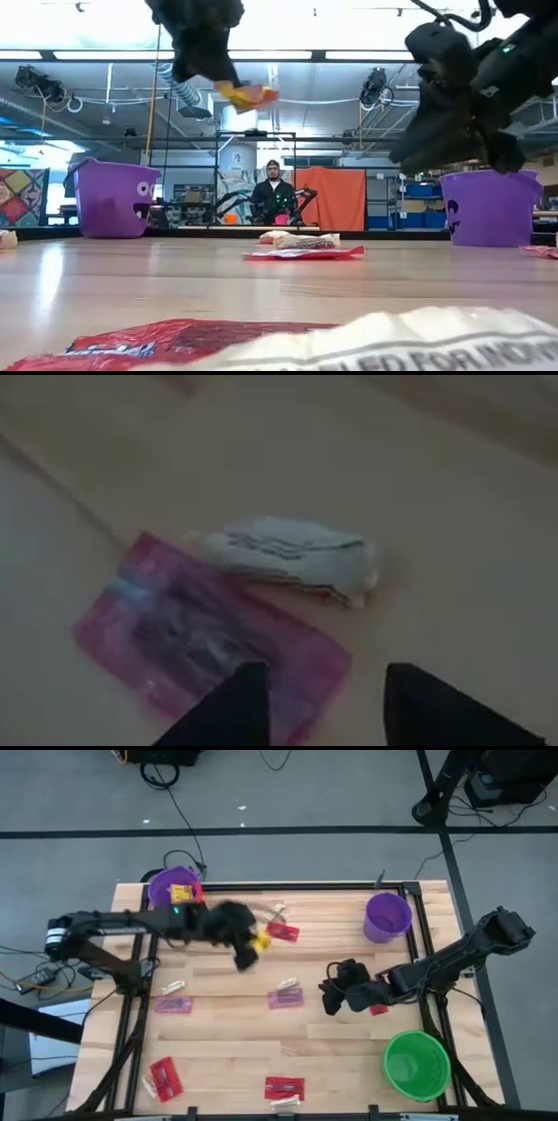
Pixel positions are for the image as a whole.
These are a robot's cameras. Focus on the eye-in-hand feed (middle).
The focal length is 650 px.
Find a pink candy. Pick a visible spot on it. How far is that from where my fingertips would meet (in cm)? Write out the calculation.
Where the fingertips would meet: pixel (334, 687), depth ~ 10.9 cm
Pink candy: pixel (207, 639), depth ~ 23.6 cm
Ahead = object depth - fingertip depth = 23.6 - 10.9 = 12.7 cm
Right of the fingertips ~ -3.4 cm
Down from the fingertips ~ 0.4 cm
Straight-line distance = sqrt(ahead**2 + right**2 + down**2) = sqrt(12.7**2 + (-3.4)**2 + 0.4**2) = 13.2 cm
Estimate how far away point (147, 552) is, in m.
0.271
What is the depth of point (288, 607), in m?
0.229
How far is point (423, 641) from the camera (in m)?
0.206
